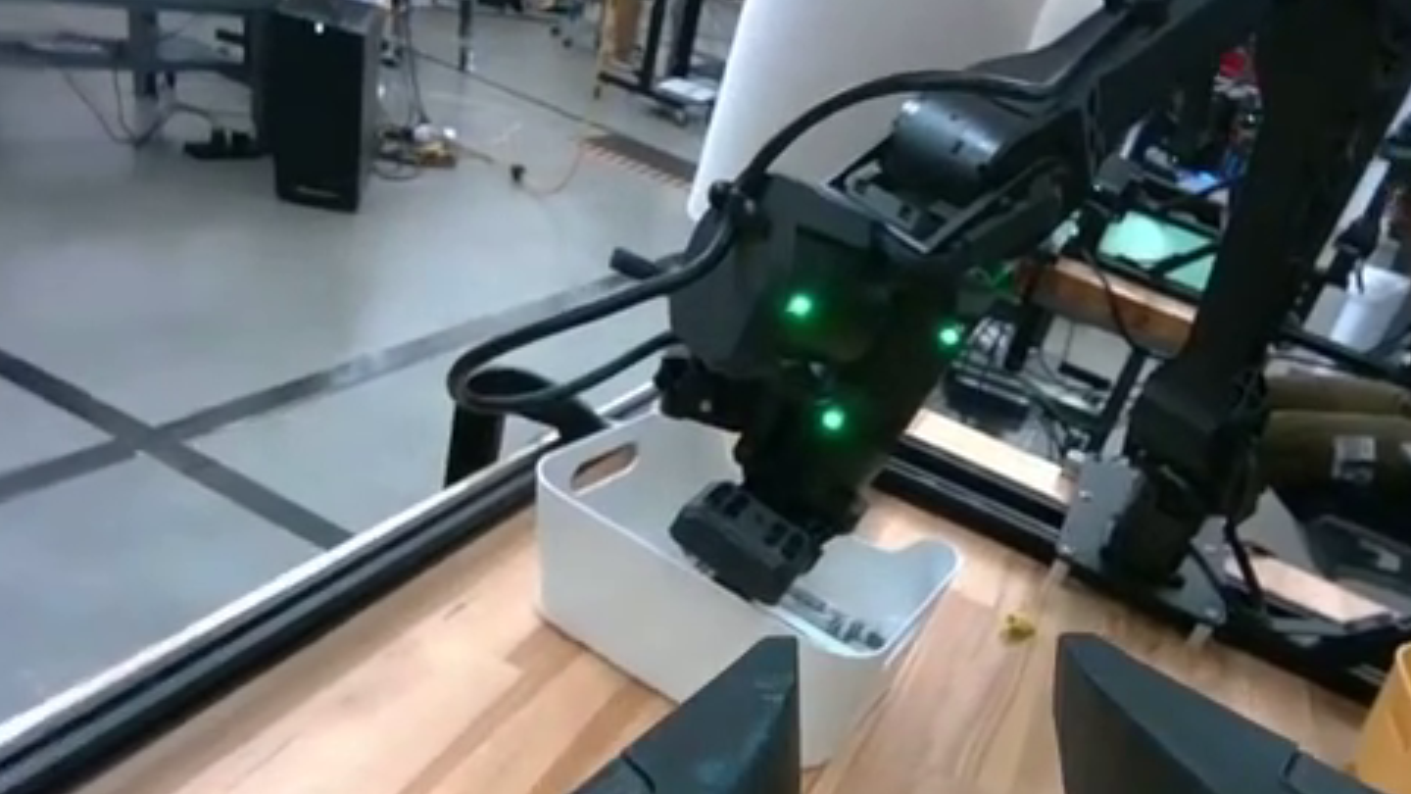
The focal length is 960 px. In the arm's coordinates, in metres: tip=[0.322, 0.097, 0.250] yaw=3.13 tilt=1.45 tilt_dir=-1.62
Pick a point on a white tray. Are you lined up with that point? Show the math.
White tray: at (630, 598)
Spot straight below the gripper: below the image
Offset right in the image ≈ -0.062 m
Offset up in the image ≈ 0.297 m
Image right, in the arm's axes = (cos(yaw), sin(yaw)) = (cos(3.13), sin(3.13)) = (-1.000, 0.012)
Image up, in the arm's axes = (-sin(yaw), cos(yaw)) = (-0.012, -1.000)
Move = offset right · image right + offset up · image up = -0.062 · (-1.000, 0.012) + 0.297 · (-0.012, -1.000) = (0.058, -0.298) m
Target = tip + move = (0.322, 0.097) + (0.058, -0.298) = (0.380, -0.201) m
Length of the move = √(0.058² + (-0.298)²) = 0.304 m
Lined up (within 0.02 m)? 0.304 ≥ 0.02, so no
